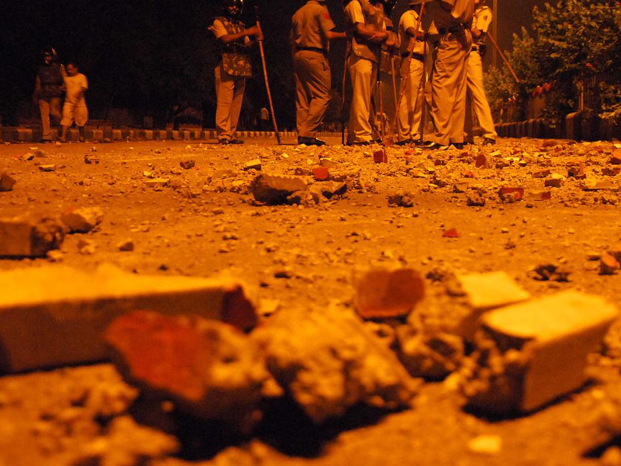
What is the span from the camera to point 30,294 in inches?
64.7

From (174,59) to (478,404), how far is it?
29.9 meters

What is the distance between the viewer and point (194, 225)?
363 centimetres

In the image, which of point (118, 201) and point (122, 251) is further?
point (118, 201)

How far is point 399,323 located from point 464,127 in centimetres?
795

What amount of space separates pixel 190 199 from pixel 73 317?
2.84 metres

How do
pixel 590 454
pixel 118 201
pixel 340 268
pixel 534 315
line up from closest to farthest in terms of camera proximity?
pixel 590 454, pixel 534 315, pixel 340 268, pixel 118 201

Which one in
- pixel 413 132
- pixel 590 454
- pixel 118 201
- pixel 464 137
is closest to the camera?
pixel 590 454

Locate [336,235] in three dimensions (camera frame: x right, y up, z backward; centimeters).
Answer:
(11, -1, -338)

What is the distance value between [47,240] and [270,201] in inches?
64.3

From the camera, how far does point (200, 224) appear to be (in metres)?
3.65

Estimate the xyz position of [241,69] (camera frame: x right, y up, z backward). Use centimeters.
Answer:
(-91, 216, -1034)

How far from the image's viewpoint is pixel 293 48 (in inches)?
396

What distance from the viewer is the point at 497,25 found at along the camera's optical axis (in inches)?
950

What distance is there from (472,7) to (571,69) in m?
5.22

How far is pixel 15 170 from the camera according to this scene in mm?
5936

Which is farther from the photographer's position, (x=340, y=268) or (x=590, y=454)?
(x=340, y=268)

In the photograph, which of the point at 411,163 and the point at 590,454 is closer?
the point at 590,454

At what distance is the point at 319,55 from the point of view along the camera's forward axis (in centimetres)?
991

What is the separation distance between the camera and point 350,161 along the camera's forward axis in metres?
6.70

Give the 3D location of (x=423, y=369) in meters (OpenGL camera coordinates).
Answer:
(0.26, -0.31, -1.77)

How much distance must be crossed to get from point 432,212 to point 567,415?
2.57 meters

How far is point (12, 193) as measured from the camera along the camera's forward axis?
15.5ft
